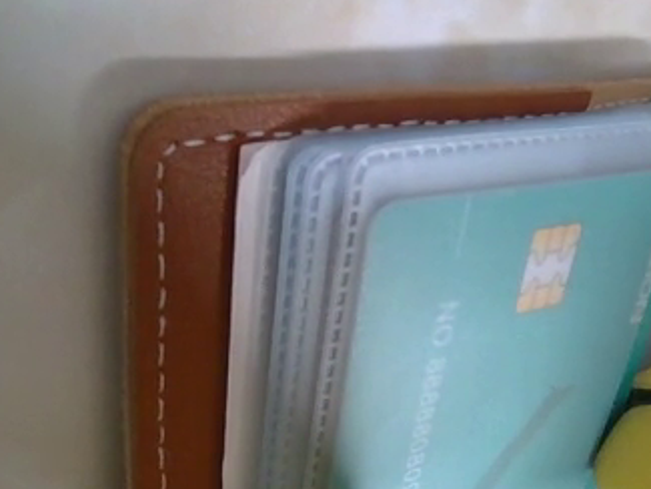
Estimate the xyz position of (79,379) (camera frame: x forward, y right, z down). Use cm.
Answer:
(7.4, -2.3, 1.3)

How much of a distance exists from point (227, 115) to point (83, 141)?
12 mm

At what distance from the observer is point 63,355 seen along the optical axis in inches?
2.83

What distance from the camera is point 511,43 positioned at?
3.58 inches

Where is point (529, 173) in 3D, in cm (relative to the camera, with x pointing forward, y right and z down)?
(8.6, 2.2, -0.8)

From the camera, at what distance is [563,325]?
0.101 m

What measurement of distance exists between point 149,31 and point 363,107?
2.3 centimetres

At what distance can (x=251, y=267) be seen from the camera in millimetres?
73

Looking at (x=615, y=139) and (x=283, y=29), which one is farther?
(x=615, y=139)

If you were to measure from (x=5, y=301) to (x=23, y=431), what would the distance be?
14mm

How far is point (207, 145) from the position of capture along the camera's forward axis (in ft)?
0.221

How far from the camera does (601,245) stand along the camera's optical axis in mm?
99

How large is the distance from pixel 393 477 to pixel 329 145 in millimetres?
43

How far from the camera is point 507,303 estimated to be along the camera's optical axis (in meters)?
0.092

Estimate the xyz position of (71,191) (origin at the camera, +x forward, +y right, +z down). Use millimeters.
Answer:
(66, -21, -4)

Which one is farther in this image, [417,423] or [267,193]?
[417,423]

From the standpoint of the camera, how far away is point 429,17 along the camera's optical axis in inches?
3.23

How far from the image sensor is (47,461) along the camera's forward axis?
0.247 ft
